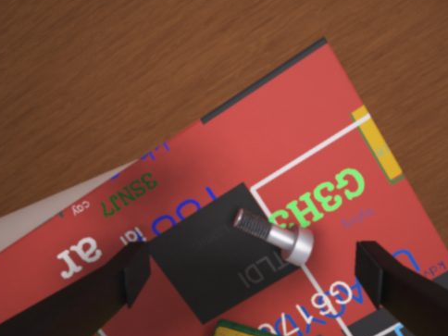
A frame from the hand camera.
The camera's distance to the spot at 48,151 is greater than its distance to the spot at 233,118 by 0.77 meters.
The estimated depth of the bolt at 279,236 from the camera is 0.15 meters.
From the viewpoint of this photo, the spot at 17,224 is 0.41 meters away.
